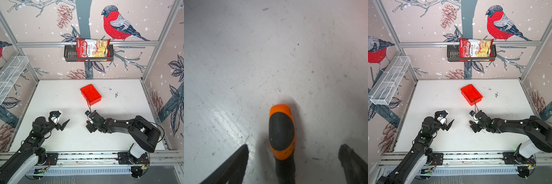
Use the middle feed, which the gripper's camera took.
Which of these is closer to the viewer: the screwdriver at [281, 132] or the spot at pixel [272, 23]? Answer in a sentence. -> Looking at the screwdriver at [281, 132] and the spot at pixel [272, 23], the camera sits closer to the screwdriver at [281, 132].
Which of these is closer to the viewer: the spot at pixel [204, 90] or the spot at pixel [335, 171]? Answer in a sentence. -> Looking at the spot at pixel [204, 90] and the spot at pixel [335, 171], the camera sits closer to the spot at pixel [335, 171].
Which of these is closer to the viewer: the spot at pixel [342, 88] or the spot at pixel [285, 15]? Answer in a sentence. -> Looking at the spot at pixel [342, 88] and the spot at pixel [285, 15], the camera sits closer to the spot at pixel [342, 88].
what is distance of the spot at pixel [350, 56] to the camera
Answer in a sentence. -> From where the picture was taken, the spot at pixel [350, 56] is about 11.8 cm away.
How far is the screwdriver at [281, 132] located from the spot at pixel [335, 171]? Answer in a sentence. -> The distance from the screwdriver at [281, 132] to the spot at pixel [335, 171] is 7.3 cm.
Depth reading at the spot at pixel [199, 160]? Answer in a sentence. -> The distance from the camera to the spot at pixel [199, 160] is 12.4 cm.
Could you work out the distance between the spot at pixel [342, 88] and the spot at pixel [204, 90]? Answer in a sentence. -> The Euclidean distance from the spot at pixel [342, 88] to the spot at pixel [204, 90] measures 16.4 cm.
